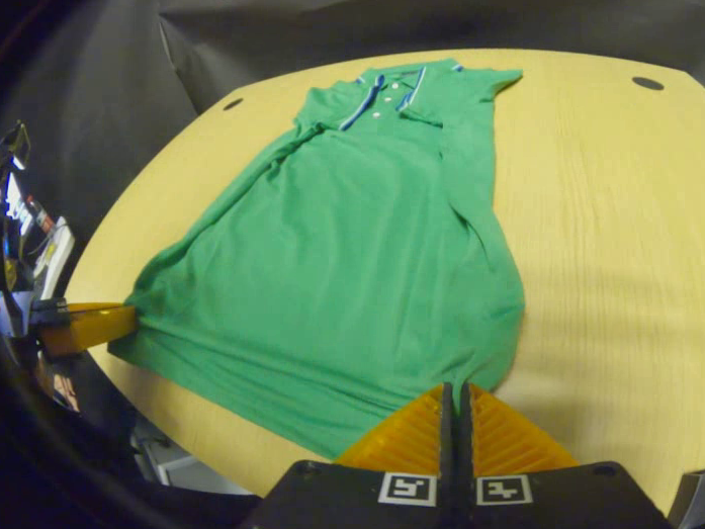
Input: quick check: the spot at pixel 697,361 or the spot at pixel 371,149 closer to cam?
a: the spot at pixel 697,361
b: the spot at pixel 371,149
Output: a
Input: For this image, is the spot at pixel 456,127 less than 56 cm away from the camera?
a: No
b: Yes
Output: b
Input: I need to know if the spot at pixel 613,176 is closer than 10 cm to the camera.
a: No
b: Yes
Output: a
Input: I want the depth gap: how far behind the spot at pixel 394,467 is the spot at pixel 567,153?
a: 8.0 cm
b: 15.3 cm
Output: b
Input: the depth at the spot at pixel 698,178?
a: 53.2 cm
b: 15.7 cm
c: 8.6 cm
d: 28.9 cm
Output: b
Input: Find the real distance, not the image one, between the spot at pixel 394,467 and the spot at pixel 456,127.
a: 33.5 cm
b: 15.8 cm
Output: a
